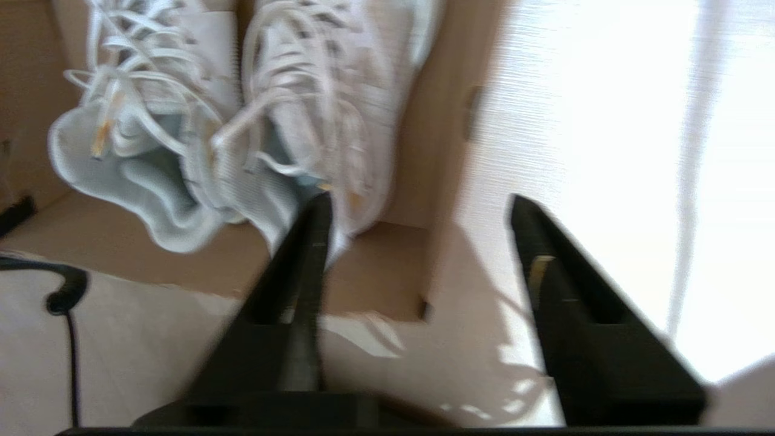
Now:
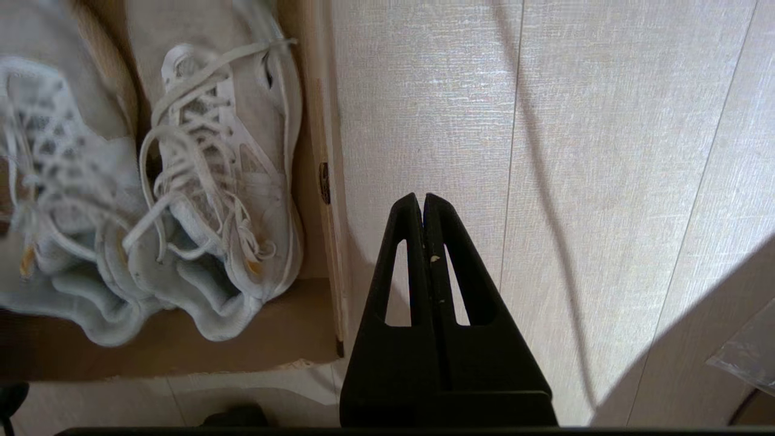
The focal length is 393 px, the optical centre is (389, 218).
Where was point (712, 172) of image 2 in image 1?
out of view
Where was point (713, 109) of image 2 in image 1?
out of view
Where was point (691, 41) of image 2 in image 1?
out of view
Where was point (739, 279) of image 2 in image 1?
out of view
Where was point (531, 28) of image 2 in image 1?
out of view
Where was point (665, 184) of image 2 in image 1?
out of view
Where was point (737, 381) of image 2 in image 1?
out of view
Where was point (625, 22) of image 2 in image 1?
out of view
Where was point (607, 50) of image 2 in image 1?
out of view
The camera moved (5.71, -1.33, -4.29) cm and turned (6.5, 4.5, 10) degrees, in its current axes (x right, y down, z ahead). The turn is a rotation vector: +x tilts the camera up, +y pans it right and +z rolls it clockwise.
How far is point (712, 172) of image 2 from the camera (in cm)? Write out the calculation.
Same point in image 1: out of view, so can't triangulate
Estimated depth ≈ 38.6 cm
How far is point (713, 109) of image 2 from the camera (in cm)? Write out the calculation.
Same point in image 1: out of view, so can't triangulate
Estimated depth ≈ 35.8 cm
